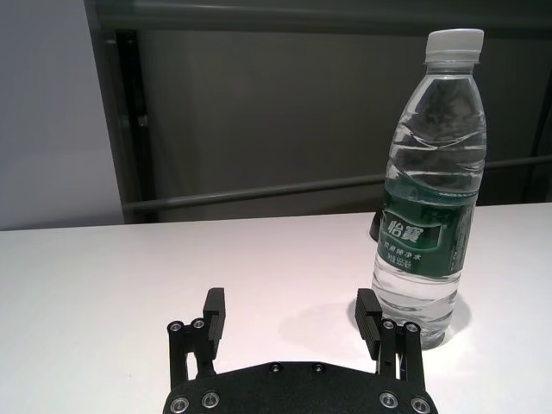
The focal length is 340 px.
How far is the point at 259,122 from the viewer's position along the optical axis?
0.831 metres

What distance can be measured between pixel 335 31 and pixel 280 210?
1.527 ft

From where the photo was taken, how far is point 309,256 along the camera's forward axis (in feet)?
1.268

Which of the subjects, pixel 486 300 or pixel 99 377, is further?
pixel 486 300

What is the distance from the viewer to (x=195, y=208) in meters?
0.864

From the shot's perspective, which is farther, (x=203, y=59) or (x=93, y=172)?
(x=203, y=59)

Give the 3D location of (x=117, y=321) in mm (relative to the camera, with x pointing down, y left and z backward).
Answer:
(97, 132, -285)

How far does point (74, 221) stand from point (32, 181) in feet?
0.240

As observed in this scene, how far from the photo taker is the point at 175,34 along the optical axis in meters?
0.717

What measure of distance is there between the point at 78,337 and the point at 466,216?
30.1 centimetres

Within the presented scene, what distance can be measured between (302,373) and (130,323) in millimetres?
227

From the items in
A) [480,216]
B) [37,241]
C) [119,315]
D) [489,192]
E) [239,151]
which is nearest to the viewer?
[119,315]

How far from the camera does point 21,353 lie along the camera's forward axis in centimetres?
25.2

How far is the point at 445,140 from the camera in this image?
202 mm

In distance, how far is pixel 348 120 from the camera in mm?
897

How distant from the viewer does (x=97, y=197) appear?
1.536ft

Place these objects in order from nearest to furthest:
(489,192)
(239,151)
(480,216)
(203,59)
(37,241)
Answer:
(37,241) → (480,216) → (203,59) → (239,151) → (489,192)

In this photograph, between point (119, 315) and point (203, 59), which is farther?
point (203, 59)

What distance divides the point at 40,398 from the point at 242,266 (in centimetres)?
20.0

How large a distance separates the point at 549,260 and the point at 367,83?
637 millimetres

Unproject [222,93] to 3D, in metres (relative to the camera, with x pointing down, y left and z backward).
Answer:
(-0.262, 0.119, -0.783)

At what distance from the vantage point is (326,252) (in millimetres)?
395

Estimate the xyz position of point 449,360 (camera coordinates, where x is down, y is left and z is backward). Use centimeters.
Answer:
(11.2, -12.8, -24.3)
